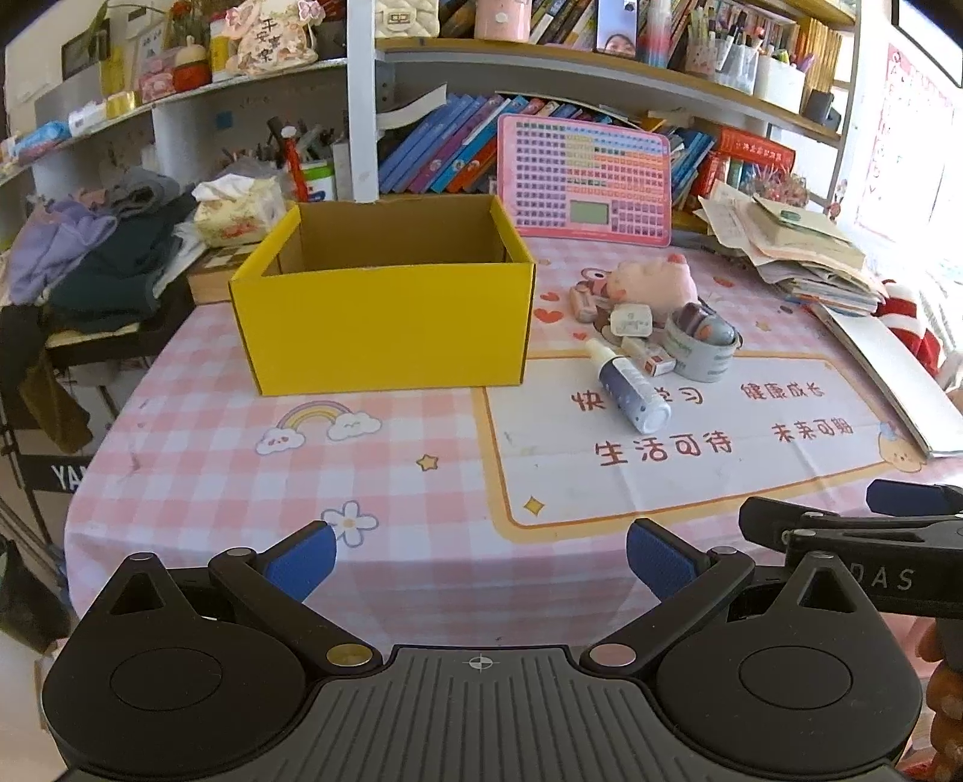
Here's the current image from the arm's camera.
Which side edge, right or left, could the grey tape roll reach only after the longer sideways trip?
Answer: left
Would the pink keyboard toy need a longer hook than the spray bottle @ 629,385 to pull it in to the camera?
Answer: yes
